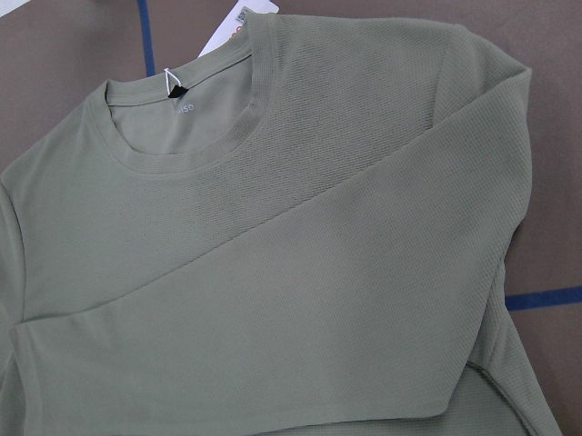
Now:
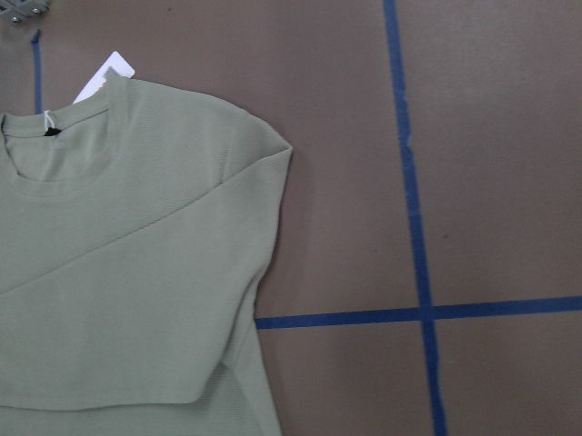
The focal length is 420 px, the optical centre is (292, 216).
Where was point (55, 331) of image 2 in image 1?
[202, 336]
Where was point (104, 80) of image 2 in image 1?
[238, 24]
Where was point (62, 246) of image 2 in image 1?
[201, 230]
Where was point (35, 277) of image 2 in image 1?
[167, 272]
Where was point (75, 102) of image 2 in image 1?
[202, 54]
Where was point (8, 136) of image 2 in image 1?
[114, 107]
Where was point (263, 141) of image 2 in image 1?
[487, 64]
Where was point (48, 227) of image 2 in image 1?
[180, 209]
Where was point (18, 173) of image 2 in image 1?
[132, 149]
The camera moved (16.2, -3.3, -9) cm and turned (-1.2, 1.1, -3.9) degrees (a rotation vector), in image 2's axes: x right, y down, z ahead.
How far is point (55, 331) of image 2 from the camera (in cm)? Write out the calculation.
Same point in image 1: (202, 336)
Lens distortion: small
Corrected for the turn = (202, 336) rotated by (1.2, -1.1, 3.9) degrees = (186, 320)
Disparity in x = 186 - 55 = 131 px
Pixels from centre = 186 - 292 = -106 px
Depth = (focal length × move right - pixels from centre × move ahead) / disparity = (420 × 16.2 - (-106) × (-9)) / 131 = (6804 - 954) / 131 = 5850 / 131 = 44.7 cm
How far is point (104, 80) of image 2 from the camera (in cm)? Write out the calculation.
Same point in image 1: (238, 24)
Lens distortion: small
Corrected for the turn = (238, 24) rotated by (1.2, -1.1, 3.9) degrees = (243, 9)
Disparity in x = 243 - 104 = 139 px
Pixels from centre = 243 - 292 = -49 px
Depth = (focal length × move right - pixels from centre × move ahead) / disparity = (420 × 16.2 - (-49) × (-9)) / 139 = (6804 - 441) / 139 = 6363 / 139 = 45.8 cm
